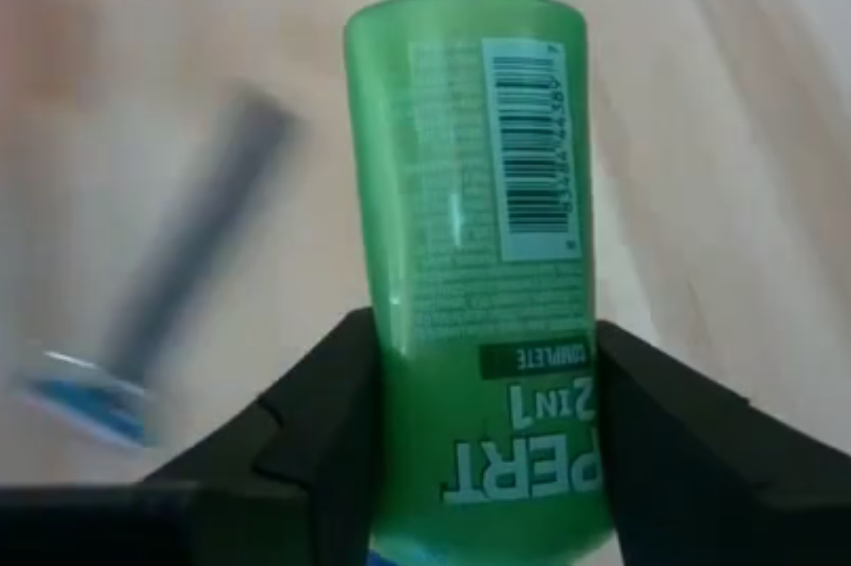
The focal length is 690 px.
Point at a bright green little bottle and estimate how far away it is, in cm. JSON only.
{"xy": [465, 201], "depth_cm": 8.6}
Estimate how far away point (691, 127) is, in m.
0.20
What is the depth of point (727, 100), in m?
0.20
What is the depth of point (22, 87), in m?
0.24
